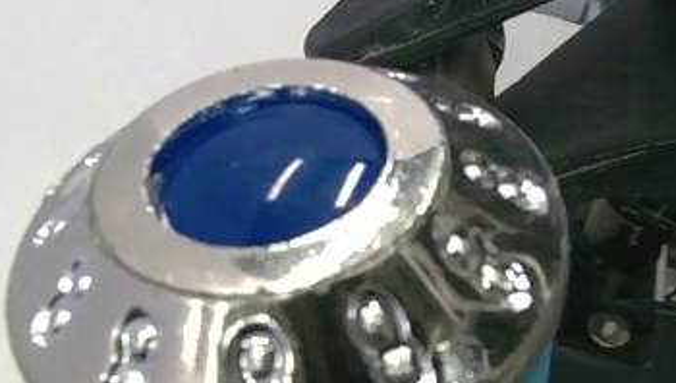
I'm trying to tell which is farther from the camera, the point at (520, 109) or the point at (250, 188). Answer in a sentence.
The point at (520, 109) is further.
16 cm: is the point at (423, 173) farther than that from the camera?
no
quick q: the point at (595, 57) under 6.1 cm from the cam?
no
What's the camera depth reading for the point at (590, 306)? Tell me briefly.
59.4 cm or so.
At what distance from the camera does the point at (118, 314) appear? Answer in a sentence.
That's 6.6 cm.
Would you say the point at (22, 186) sits under 90 cm away from the camera?
yes
How far is the point at (590, 306) from the point at (22, 186)? Tell me briefly.
About 41.8 cm, straight-line.
dist the point at (520, 109) to the point at (423, 173)? Tell me briefly.
Somewhere around 8.9 cm.
